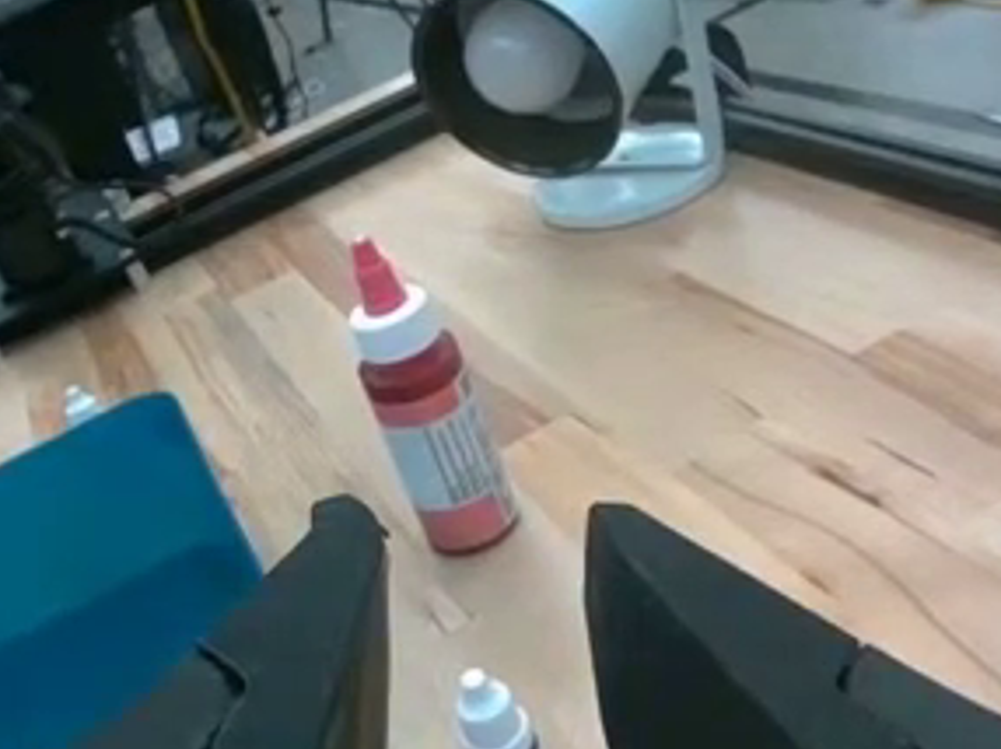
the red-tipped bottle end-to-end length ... 11.8 cm
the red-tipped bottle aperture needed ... 3.3 cm
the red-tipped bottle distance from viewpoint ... 36.9 cm
